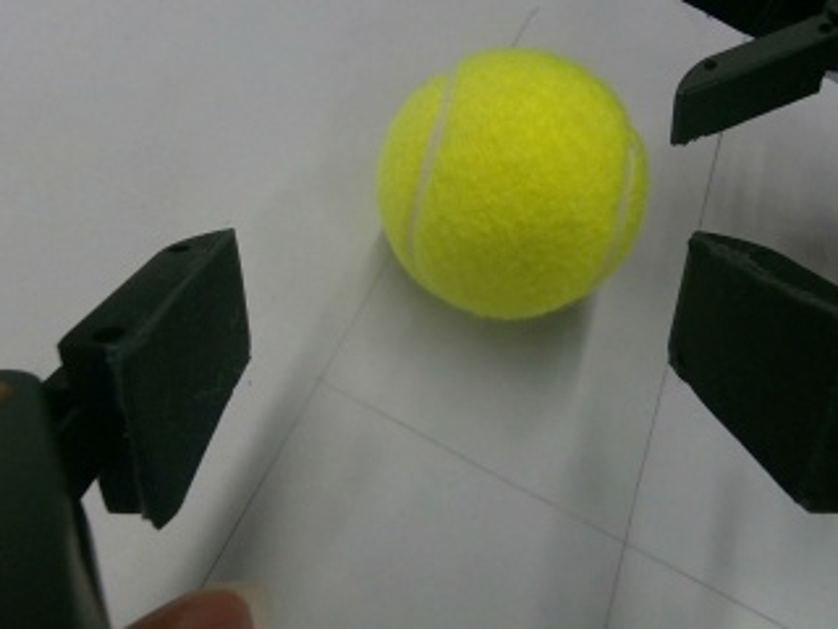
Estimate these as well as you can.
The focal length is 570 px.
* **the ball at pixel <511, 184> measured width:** 0.063 meters
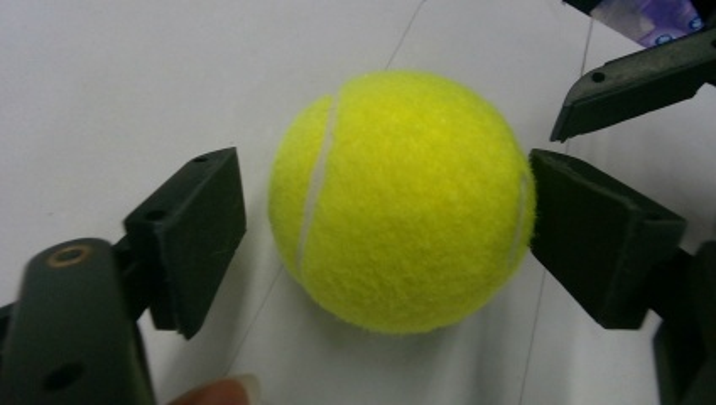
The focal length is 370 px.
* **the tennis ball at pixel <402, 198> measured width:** 0.056 meters
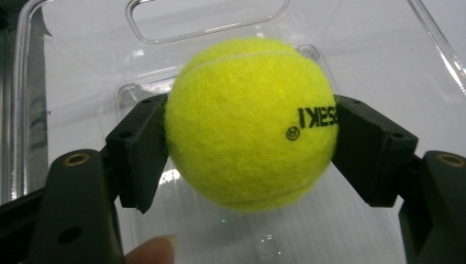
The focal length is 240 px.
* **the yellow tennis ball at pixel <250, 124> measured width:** 0.067 meters
